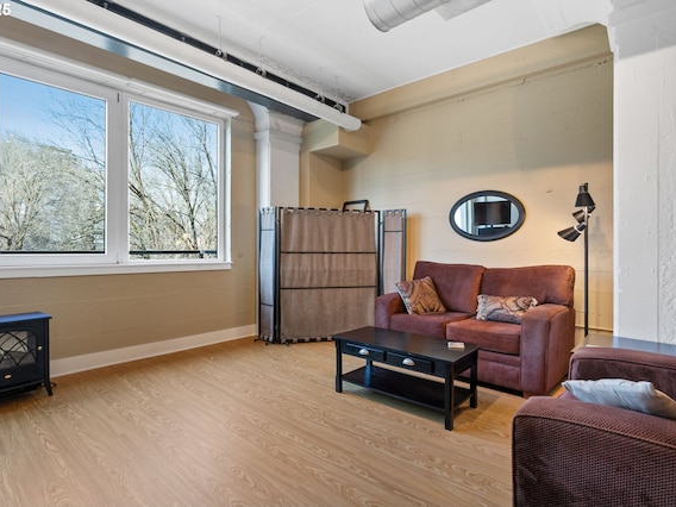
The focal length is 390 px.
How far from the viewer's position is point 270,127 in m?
4.92

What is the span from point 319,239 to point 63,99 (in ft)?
9.48

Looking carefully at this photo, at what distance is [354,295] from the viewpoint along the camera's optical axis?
192 inches

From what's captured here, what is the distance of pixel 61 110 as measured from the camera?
3.53 m

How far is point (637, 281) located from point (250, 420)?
257cm

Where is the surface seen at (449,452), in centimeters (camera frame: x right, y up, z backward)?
(63, -113, -219)

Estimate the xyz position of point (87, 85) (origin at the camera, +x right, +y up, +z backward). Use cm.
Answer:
(-236, 158, -363)

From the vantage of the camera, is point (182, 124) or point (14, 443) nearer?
point (14, 443)

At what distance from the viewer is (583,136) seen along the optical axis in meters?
3.63

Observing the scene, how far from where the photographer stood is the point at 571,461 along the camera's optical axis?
113cm

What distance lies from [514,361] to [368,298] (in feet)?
7.15

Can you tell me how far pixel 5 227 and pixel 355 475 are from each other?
3393 millimetres

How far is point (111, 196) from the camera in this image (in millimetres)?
3801

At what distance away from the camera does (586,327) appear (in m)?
3.35

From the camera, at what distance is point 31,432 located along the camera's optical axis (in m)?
2.38

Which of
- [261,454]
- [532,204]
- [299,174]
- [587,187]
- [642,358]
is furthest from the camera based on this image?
[299,174]

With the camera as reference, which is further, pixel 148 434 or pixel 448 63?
pixel 448 63

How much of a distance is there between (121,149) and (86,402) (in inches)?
94.5

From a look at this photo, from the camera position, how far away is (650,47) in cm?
229

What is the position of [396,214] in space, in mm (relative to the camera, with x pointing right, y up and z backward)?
(751, 493, -4944)

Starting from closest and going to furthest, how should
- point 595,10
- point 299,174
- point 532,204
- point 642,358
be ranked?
point 642,358, point 595,10, point 532,204, point 299,174

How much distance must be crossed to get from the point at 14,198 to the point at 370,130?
12.9 feet

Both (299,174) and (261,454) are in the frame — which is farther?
(299,174)
